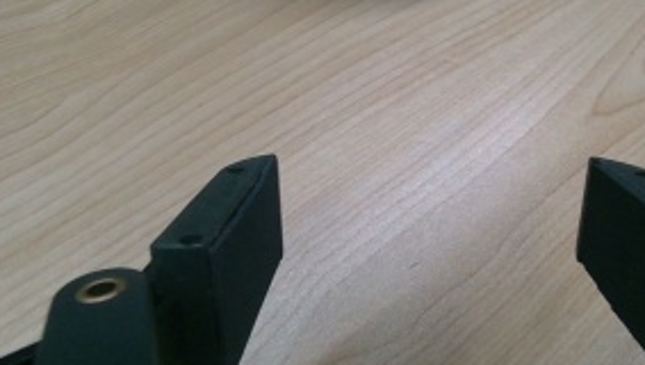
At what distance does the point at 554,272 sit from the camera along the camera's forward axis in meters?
0.130

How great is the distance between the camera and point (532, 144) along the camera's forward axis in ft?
0.508

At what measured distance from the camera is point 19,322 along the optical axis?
14.1cm

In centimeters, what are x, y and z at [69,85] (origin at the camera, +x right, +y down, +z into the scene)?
(-9.2, -3.6, 19.2)

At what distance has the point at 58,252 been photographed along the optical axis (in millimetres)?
152

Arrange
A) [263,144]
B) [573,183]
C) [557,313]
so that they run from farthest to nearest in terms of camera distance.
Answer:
[263,144] > [573,183] > [557,313]

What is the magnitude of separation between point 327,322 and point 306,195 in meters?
0.040

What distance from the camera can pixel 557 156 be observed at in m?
0.151

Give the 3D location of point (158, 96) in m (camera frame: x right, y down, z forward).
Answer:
(-0.058, -0.031, 0.184)

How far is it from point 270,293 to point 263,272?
5.0 cm

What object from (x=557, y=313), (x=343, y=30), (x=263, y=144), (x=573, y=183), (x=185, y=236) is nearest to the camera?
(x=185, y=236)

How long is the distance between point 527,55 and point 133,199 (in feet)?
0.478

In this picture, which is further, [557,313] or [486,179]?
[486,179]

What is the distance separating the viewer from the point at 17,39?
211 mm

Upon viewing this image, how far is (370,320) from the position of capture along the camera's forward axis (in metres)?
0.129

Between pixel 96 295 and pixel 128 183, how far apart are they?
0.100 meters

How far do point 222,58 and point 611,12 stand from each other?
0.516ft

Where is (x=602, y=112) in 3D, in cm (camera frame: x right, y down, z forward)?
(9.6, -2.4, 15.8)

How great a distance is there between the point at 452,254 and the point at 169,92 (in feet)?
0.380

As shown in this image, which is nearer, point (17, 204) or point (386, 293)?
point (386, 293)

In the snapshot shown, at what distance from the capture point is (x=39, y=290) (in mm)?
146

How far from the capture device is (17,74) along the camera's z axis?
0.199 meters

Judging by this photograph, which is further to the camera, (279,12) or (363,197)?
(279,12)
